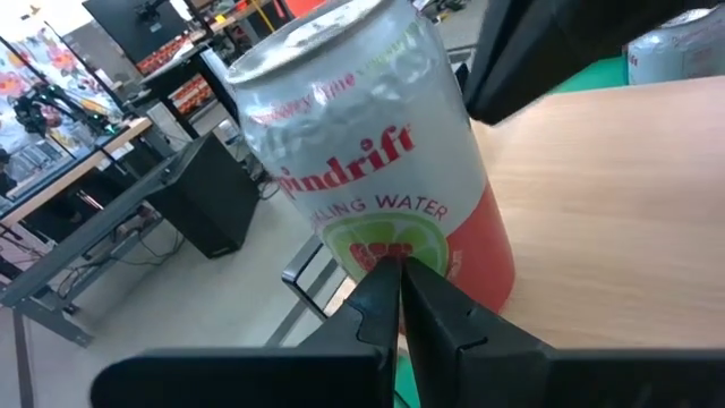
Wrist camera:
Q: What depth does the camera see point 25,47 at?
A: approx. 316.5 centimeters
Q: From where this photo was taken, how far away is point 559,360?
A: approx. 3.4 centimeters
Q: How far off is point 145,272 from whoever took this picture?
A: approx. 257.7 centimeters
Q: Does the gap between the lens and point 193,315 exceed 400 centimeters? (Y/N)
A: N
